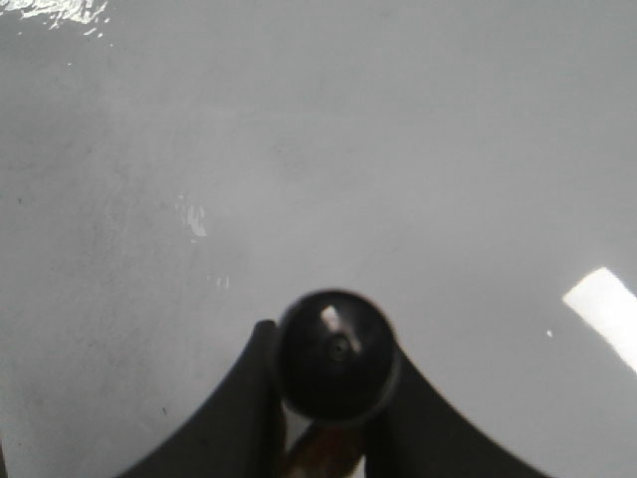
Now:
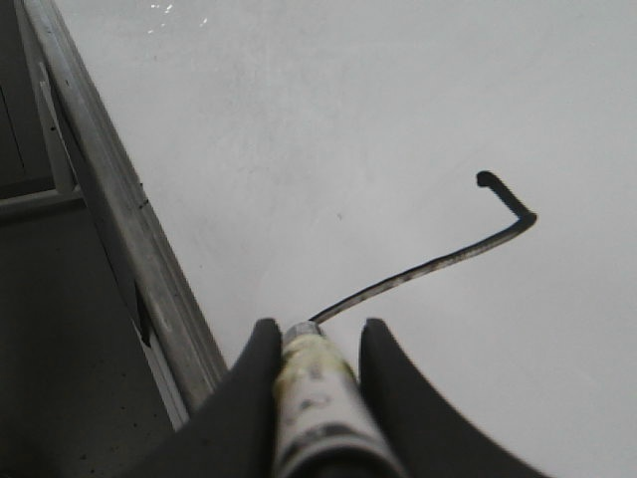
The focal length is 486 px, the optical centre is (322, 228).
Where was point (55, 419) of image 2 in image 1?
out of view
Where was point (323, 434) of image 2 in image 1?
on the gripper
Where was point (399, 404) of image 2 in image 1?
on the gripper
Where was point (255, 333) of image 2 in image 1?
on the gripper
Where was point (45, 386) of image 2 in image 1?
out of view
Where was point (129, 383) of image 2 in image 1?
out of view
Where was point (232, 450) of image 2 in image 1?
on the gripper
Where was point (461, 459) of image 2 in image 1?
on the gripper
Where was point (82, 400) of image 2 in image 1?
out of view
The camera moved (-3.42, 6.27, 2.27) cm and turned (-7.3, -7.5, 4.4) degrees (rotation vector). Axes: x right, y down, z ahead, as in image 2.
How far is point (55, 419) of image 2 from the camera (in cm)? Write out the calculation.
In image 1: out of view, so can't triangulate
Depth ≈ 87.2 cm
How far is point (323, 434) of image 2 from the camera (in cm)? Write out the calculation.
In image 1: it moves with the camera, so can't triangulate
Depth ≈ 6.8 cm
